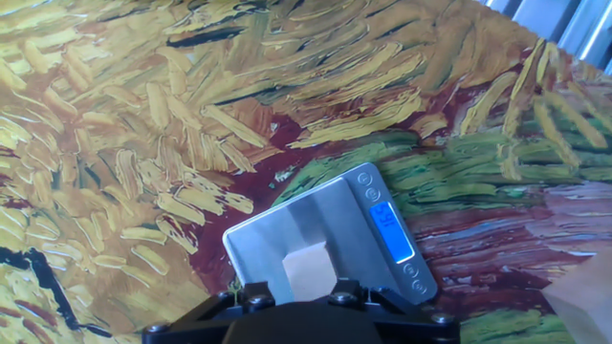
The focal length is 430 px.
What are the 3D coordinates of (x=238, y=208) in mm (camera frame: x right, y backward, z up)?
(-54, -329, -31)

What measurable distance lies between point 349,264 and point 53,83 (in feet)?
0.908

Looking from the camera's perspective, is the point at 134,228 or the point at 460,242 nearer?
the point at 460,242

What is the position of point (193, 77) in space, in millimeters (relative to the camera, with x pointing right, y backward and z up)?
(-92, -343, 72)

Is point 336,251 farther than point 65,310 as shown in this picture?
No

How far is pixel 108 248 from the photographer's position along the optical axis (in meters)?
0.333

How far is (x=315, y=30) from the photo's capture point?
0.339 meters

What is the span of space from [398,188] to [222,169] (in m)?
0.135

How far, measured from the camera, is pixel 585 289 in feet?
0.888

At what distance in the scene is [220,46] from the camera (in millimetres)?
344

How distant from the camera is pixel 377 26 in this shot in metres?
0.335

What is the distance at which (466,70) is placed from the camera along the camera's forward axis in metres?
0.327

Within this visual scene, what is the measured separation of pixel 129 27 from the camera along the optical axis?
0.352 meters

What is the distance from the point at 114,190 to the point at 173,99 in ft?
0.278

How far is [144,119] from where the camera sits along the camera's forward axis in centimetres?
34.3

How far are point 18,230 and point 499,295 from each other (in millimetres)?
368

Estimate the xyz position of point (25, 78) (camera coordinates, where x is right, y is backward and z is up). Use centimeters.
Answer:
(-23.2, -35.5, 7.3)

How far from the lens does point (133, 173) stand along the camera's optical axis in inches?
13.34

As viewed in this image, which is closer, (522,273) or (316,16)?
(522,273)

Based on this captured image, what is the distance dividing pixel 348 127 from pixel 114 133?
18.5 cm

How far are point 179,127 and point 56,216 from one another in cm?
11.9
